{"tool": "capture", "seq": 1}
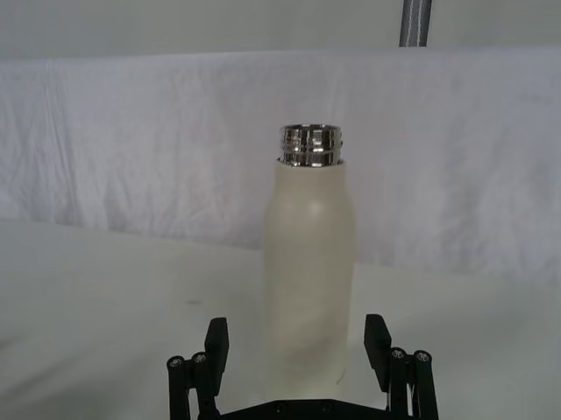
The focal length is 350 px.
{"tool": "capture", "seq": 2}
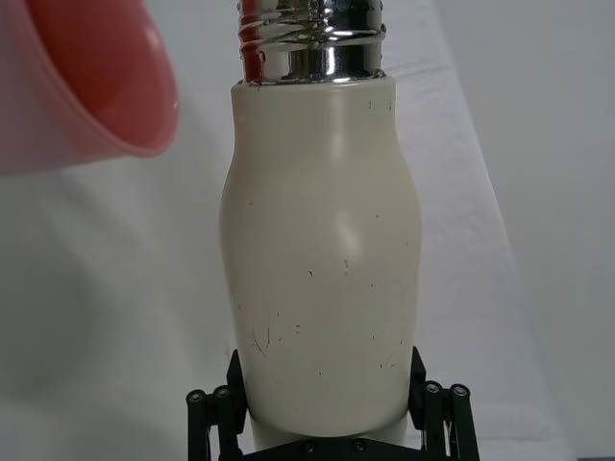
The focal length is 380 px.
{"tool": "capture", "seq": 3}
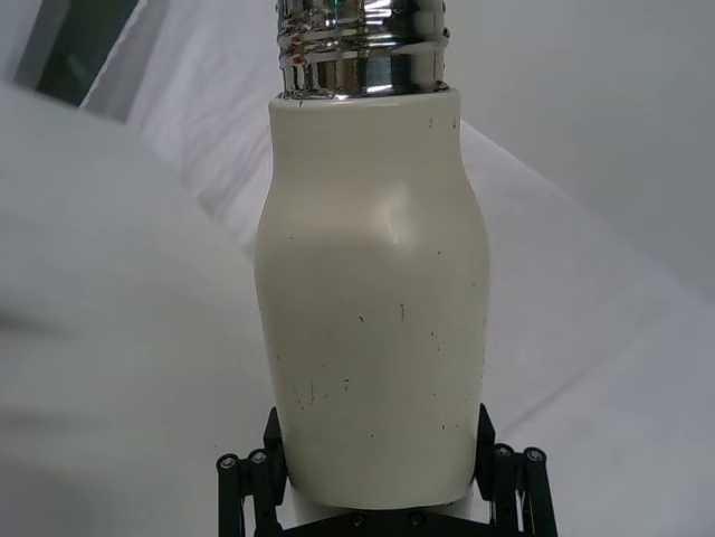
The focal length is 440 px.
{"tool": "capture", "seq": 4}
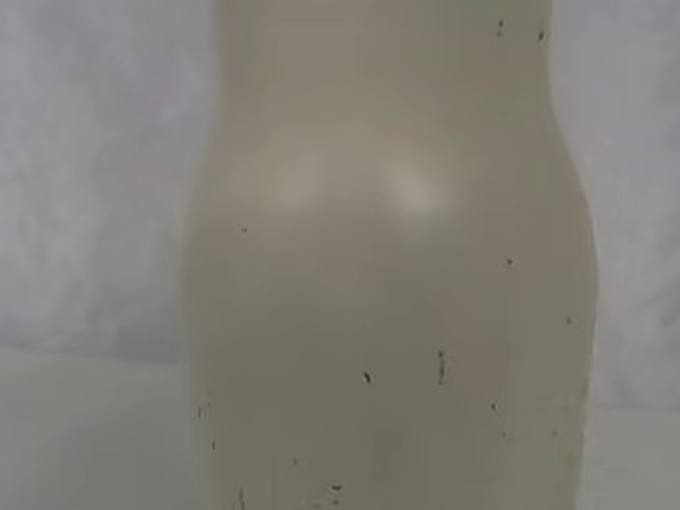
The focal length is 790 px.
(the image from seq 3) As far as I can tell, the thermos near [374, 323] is 111 mm from the camera.
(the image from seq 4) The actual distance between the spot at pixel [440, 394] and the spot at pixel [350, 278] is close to 22 mm.
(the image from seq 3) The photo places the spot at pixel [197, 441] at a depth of 315 mm.
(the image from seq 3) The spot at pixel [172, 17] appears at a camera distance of 778 mm.
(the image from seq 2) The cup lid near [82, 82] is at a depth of 147 mm.
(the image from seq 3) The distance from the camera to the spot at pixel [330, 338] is 115 mm.
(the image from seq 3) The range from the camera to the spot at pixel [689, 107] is 425 mm.
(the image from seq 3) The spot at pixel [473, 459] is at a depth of 148 mm.
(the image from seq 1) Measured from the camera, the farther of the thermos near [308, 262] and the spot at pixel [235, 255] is the spot at pixel [235, 255].
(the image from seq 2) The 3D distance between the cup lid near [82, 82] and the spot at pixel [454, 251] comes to 468 mm.
